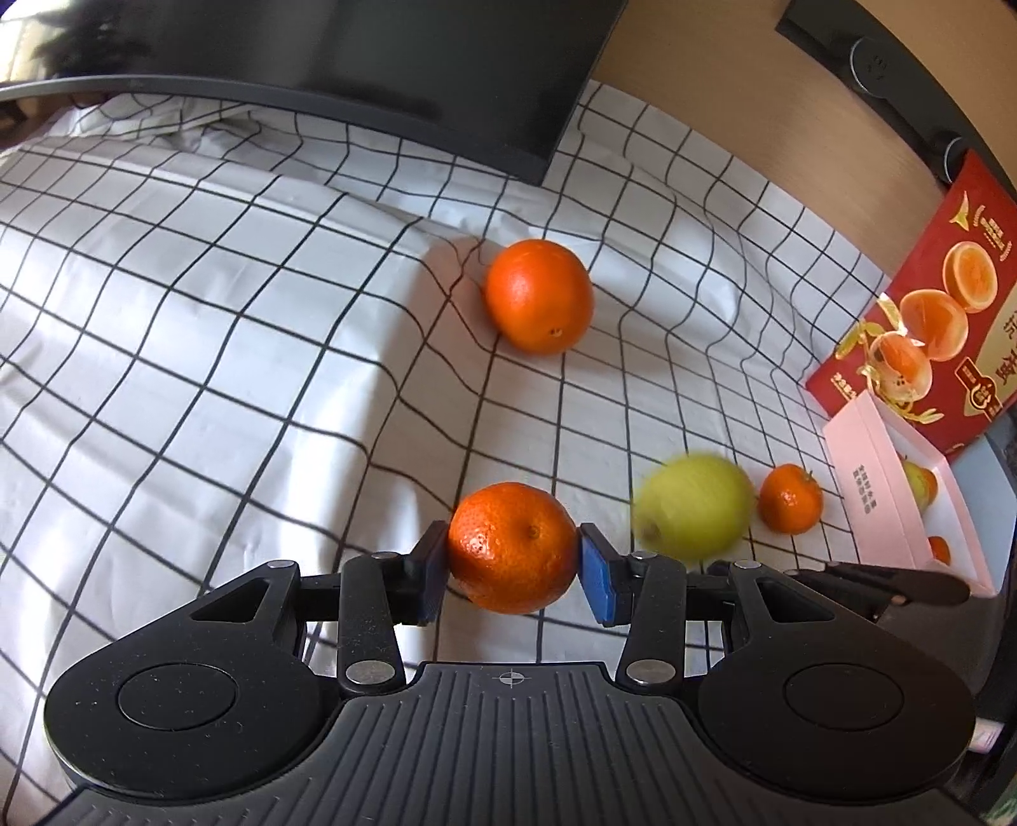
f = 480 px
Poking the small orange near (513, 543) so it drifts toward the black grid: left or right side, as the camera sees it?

Right

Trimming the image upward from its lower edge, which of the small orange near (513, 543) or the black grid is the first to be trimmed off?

The small orange

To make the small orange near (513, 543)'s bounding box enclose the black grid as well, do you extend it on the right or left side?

Left

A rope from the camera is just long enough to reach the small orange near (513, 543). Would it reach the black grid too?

No

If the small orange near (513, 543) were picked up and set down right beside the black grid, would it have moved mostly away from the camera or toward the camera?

Away from the camera

